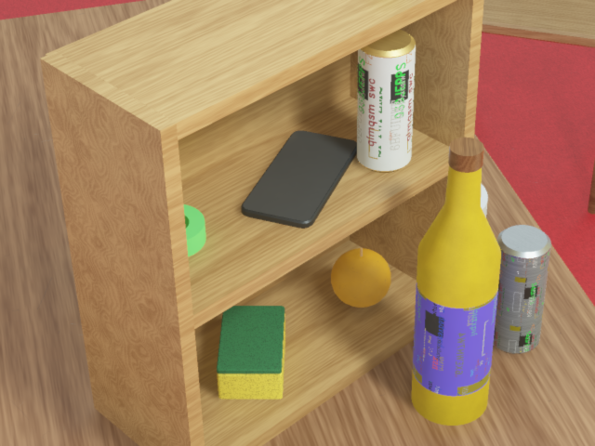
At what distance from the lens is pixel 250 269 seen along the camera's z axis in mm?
1155

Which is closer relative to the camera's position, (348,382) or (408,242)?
(348,382)

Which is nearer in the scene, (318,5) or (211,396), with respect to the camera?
(318,5)

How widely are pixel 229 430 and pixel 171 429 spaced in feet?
0.266

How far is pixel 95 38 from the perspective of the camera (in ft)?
3.616

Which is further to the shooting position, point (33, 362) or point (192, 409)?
point (33, 362)

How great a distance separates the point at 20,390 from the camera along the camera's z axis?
1335mm

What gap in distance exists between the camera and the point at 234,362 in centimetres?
128.0

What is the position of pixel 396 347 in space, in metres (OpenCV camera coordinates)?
(0.103, 0.130, 1.368)

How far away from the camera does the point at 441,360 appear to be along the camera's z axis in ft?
4.057

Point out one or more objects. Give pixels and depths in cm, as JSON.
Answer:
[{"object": "can", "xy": [521, 288], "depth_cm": 130.7}]

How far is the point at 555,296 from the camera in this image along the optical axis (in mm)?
1438

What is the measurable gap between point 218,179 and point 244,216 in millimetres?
67

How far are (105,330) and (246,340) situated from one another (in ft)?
0.520

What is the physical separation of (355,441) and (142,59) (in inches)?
17.22

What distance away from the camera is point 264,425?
49.93 inches

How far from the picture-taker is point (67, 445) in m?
1.273

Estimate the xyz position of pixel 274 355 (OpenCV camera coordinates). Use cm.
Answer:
(-2.2, 13.0, 128.8)
